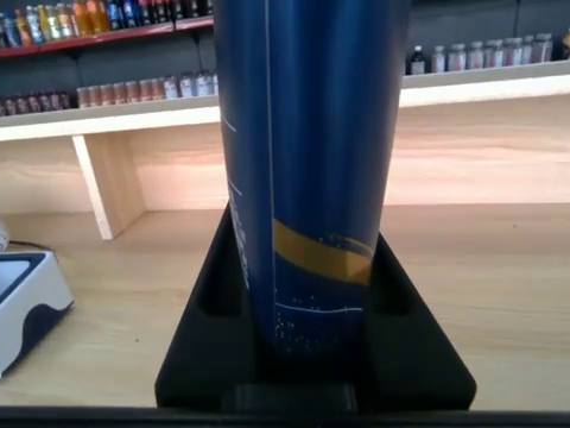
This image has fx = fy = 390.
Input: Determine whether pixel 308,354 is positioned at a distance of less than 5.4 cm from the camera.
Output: no
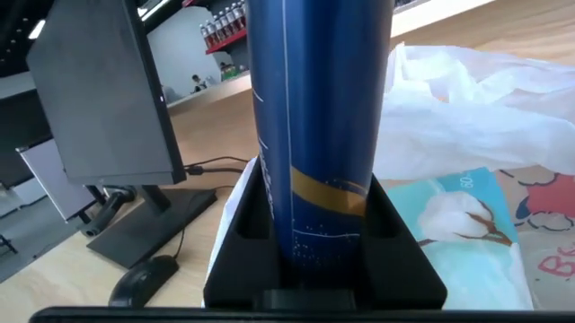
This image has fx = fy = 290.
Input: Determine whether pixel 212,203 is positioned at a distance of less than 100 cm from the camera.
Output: yes
